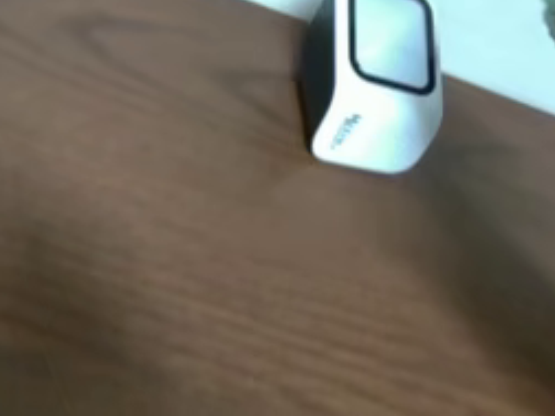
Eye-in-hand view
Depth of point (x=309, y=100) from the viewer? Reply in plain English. From the viewpoint of this photo, point (x=309, y=100) is 53.1 cm away.
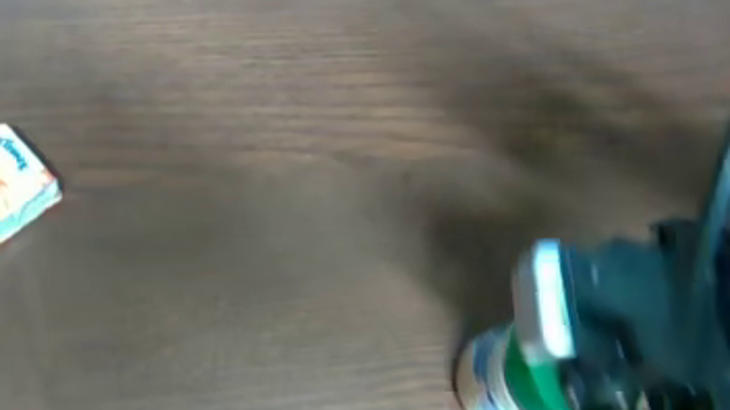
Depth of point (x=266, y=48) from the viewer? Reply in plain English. From the viewpoint of this photo, point (x=266, y=48) is 49.3 cm away.
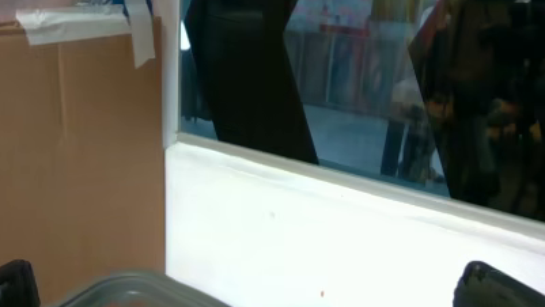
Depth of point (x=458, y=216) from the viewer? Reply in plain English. From the viewpoint of this photo, point (x=458, y=216) is 66.0 cm away.
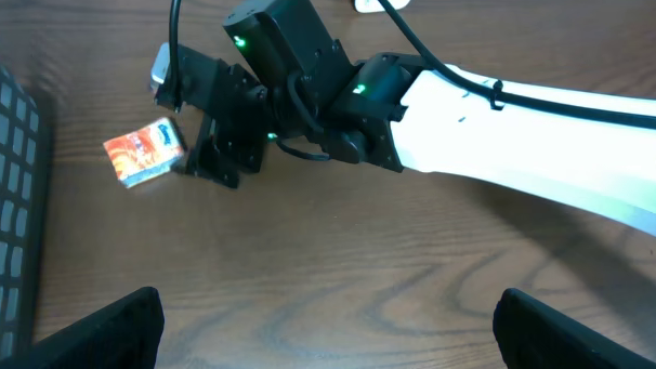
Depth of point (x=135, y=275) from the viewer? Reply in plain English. From the viewpoint of this photo, point (x=135, y=275) is 36.6 cm away.
